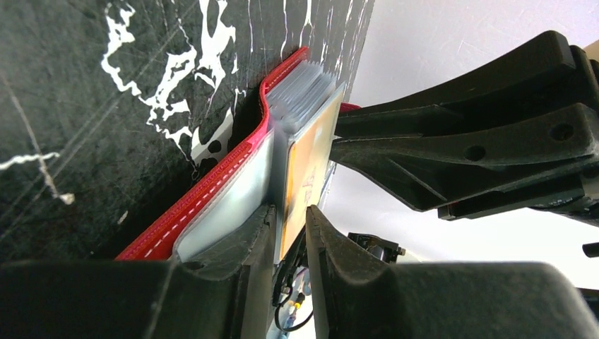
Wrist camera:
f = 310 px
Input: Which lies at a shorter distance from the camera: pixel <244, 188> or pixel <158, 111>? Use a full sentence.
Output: Checking pixel <244, 188> against pixel <158, 111>, the one with less depth is pixel <158, 111>.
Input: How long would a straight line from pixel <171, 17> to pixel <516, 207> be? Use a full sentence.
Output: Pixel <171, 17> and pixel <516, 207> sit about 19.2 cm from each other.
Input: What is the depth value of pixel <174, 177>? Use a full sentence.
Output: Measured from the camera, pixel <174, 177> is 9.0 cm away.
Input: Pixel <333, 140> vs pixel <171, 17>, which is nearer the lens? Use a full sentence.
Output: Between pixel <333, 140> and pixel <171, 17>, the one closer to the camera is pixel <171, 17>.
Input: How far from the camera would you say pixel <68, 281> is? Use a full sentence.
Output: The camera sees pixel <68, 281> at a depth of 3.2 cm.
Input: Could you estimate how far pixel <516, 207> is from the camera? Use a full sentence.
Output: The camera depth at pixel <516, 207> is 17.0 cm.
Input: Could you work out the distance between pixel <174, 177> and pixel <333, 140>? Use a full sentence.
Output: The distance from pixel <174, 177> to pixel <333, 140> is 10.9 cm.
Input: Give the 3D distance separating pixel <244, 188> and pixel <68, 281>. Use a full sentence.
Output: Pixel <244, 188> and pixel <68, 281> are 7.6 cm apart.
